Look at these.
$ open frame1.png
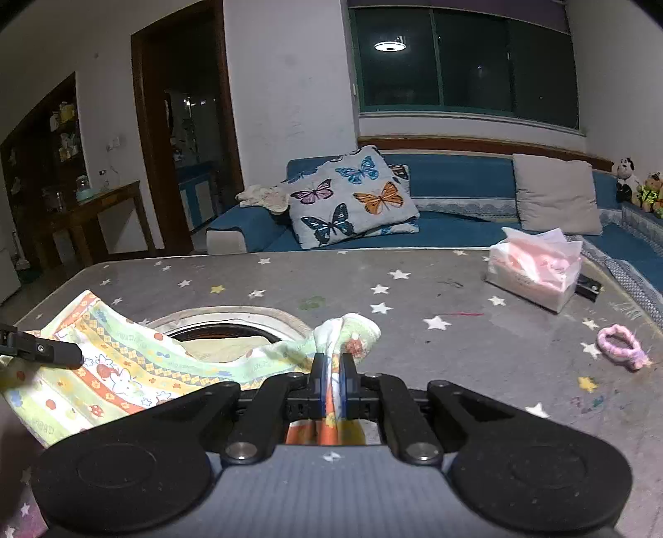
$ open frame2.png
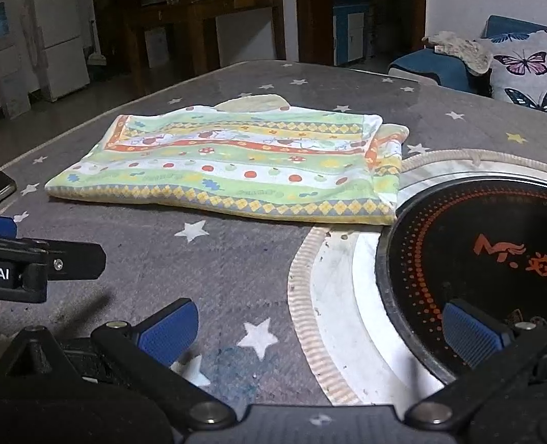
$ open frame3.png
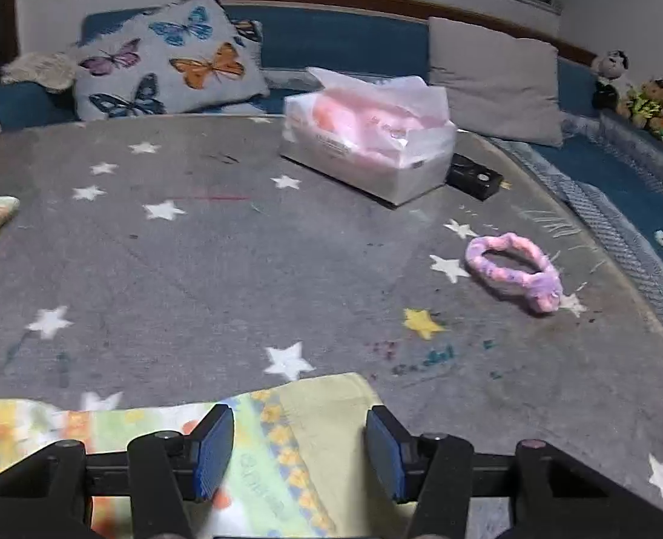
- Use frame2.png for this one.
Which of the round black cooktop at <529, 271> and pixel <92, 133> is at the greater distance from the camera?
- Pixel <92, 133>.
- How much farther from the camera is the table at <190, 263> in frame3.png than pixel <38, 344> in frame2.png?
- 0.6 feet.
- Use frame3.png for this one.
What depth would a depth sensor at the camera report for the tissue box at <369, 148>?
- About 1.0 feet.
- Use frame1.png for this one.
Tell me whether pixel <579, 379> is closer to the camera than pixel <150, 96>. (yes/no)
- Yes.
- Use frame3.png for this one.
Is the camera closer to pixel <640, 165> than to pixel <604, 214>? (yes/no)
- No.
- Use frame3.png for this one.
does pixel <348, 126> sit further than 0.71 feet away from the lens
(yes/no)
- Yes.
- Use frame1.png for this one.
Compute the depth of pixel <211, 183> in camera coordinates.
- About 10.7 feet.
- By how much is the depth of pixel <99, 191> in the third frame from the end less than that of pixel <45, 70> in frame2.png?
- 4.0 feet.
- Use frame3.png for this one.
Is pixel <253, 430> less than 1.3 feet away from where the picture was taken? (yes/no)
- Yes.
